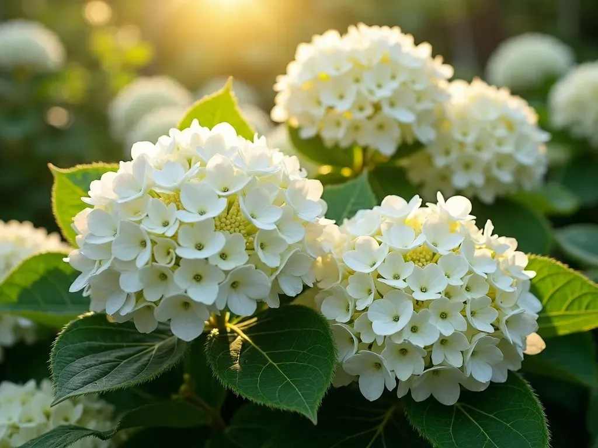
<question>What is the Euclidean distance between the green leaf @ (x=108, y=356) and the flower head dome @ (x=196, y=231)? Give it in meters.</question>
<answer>Around 0.112m.</answer>
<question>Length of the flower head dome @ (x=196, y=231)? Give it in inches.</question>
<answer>That's around 6.1in.</answer>
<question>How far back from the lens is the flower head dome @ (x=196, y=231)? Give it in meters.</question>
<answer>The flower head dome @ (x=196, y=231) sits about 0.556m away.</answer>
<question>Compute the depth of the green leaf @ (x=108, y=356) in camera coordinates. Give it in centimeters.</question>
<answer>Its depth is about 60.4cm.</answer>
